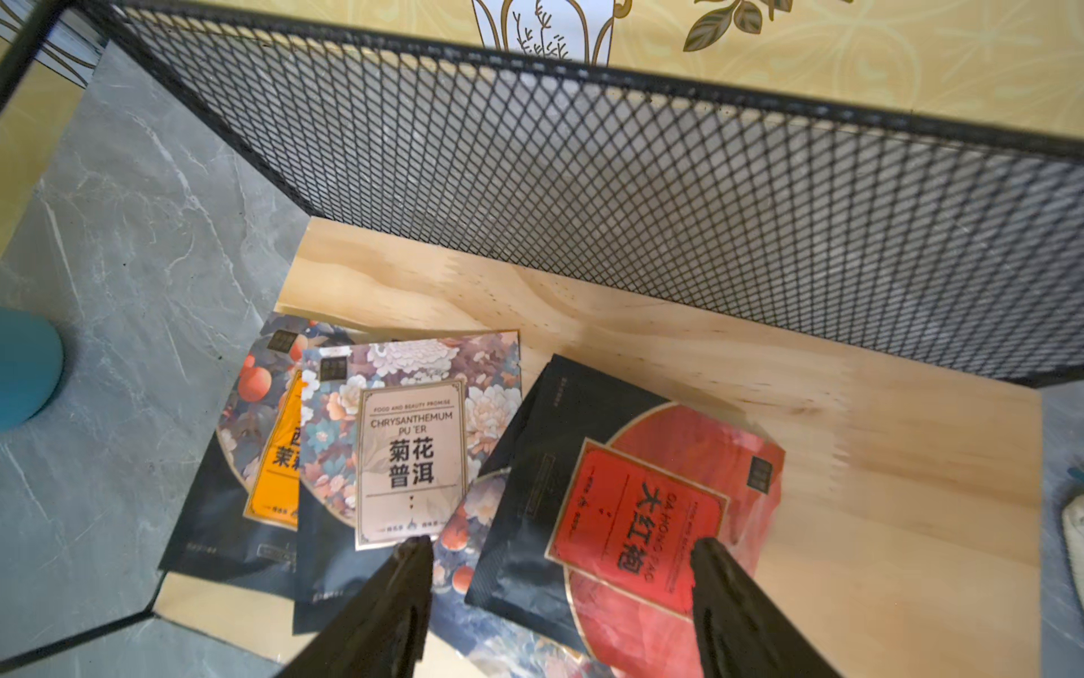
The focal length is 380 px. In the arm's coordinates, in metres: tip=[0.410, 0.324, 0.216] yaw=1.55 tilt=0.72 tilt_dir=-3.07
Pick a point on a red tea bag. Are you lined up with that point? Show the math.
Red tea bag: at (645, 517)
Going straight down, the gripper lands at: (563, 532)
Error right in the picture: about 0.027 m
Error up in the picture: about 0.005 m
Picture right, in the arm's axes = (cos(yaw), sin(yaw)) = (cos(1.55), sin(1.55)) = (0.021, 1.000)
Picture up, in the arm's axes = (-sin(yaw), cos(yaw)) = (-1.000, 0.021)
Move = error right * picture right + error up * picture up = 0.027 * (0.021, 1.000) + 0.005 * (-1.000, 0.021) = (-0.004, 0.027) m
Goal = tip + move = (0.410, 0.324) + (-0.004, 0.027) = (0.406, 0.351) m
Distance to move = sqrt((-0.004)^2 + 0.027^2) = 0.027 m
Lined up (within 0.02 m)? 0.027 >= 0.02, so no
